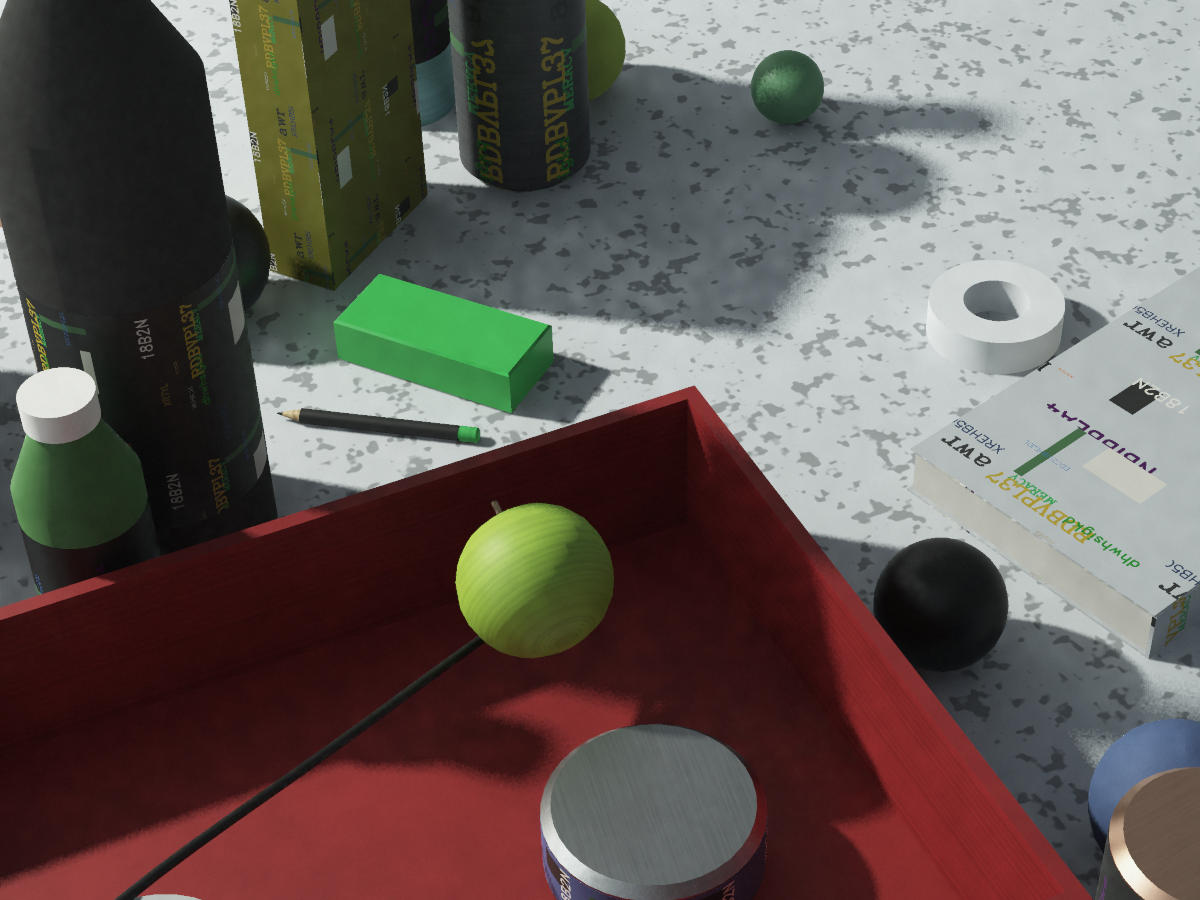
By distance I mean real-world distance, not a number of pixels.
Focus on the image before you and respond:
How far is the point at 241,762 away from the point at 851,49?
1.974ft

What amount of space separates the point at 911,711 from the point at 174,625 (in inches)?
11.70

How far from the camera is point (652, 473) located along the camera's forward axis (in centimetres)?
99.0

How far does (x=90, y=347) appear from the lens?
0.906 metres

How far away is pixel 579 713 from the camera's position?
3.072 feet

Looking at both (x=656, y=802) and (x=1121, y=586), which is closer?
(x=656, y=802)

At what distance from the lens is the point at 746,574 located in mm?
969

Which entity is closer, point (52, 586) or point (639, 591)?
point (52, 586)

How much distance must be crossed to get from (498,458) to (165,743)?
17.8 cm

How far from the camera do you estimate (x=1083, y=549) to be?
96.8cm

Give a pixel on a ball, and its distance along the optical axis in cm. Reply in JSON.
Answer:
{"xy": [787, 87], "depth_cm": 123.0}

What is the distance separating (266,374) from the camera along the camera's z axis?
1109 mm

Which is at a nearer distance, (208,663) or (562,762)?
(562,762)

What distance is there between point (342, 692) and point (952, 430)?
0.296 m

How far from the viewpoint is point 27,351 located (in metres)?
1.127

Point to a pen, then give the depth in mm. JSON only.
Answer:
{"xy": [384, 424], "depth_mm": 1069}

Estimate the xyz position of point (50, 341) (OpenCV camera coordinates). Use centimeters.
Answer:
(-21.9, -4.3, 91.4)

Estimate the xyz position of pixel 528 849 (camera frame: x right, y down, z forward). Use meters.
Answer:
(-0.028, 0.154, 0.885)

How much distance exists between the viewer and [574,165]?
121.4cm
